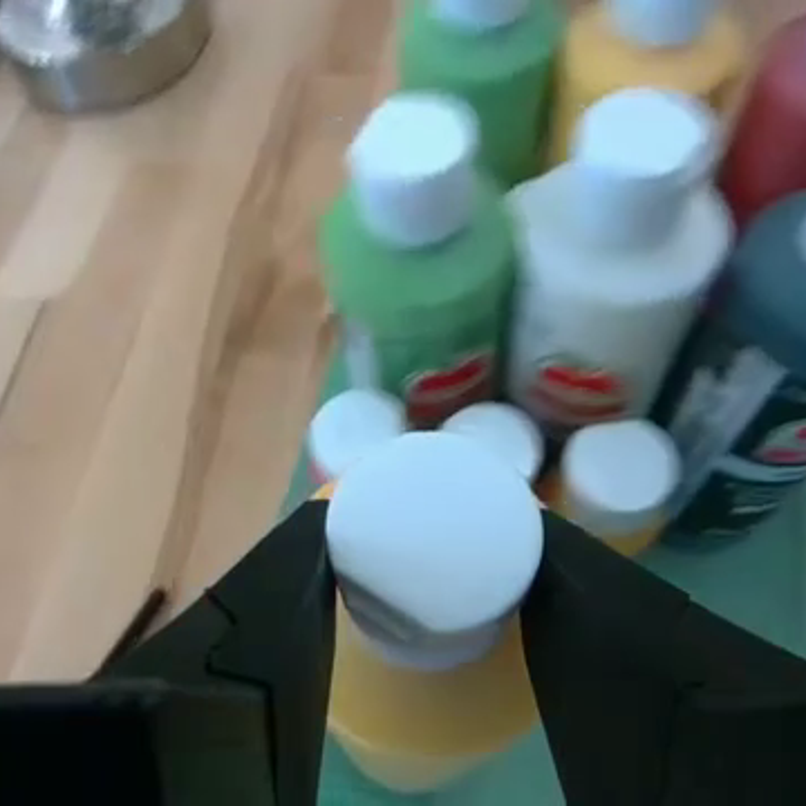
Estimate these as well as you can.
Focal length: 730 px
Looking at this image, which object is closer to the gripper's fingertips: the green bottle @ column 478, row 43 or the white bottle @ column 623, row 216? white bottle
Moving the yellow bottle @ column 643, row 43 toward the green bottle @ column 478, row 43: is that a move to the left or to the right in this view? left
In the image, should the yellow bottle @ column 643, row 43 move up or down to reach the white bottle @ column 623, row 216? down
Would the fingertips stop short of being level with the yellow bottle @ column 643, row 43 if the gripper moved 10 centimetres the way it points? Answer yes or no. Yes
